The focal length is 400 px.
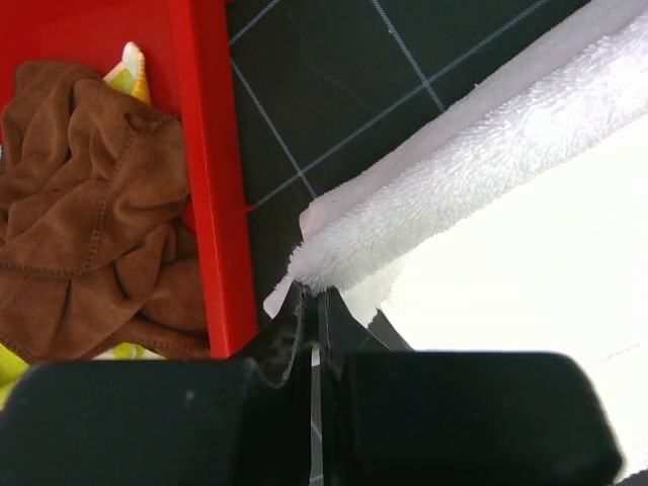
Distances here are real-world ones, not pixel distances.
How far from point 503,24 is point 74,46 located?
12.88 inches

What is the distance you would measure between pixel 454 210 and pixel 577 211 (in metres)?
0.132

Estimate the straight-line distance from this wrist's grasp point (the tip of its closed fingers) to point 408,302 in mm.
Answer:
119

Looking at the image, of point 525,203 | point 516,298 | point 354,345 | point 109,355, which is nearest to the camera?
point 354,345

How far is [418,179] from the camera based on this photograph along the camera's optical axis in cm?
13.1

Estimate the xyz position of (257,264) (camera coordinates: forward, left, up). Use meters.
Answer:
(0.313, 0.053, -0.015)

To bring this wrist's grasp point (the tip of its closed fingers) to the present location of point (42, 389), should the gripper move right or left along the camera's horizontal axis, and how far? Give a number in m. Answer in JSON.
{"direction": "left", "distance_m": 0.020}

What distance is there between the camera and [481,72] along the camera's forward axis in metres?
0.245

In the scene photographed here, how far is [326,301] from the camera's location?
0.397 ft

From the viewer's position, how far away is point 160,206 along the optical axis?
0.290 metres

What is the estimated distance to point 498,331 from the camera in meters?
0.254

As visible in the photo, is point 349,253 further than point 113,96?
No

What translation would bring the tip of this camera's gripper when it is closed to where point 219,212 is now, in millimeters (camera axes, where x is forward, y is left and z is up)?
(87, 59, 38)

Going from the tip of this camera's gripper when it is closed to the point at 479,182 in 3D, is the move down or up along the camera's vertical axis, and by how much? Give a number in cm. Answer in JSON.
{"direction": "up", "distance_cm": 3.9}

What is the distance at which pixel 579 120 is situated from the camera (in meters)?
0.131

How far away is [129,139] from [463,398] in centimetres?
31.1

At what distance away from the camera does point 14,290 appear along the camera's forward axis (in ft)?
0.895

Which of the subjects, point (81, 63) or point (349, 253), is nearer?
point (349, 253)

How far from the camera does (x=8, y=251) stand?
0.899 feet

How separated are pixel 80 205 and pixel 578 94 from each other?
30.4cm

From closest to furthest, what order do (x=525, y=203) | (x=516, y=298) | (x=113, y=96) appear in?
1. (x=525, y=203)
2. (x=516, y=298)
3. (x=113, y=96)

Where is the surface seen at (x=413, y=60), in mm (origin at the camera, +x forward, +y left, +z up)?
(255, -57, 119)

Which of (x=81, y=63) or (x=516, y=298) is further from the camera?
(x=81, y=63)

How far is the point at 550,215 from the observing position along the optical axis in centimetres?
22.3

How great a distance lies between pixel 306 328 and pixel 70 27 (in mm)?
360

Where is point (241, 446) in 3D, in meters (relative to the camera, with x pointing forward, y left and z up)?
(0.032, 0.007, -0.016)

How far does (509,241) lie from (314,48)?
0.594 feet
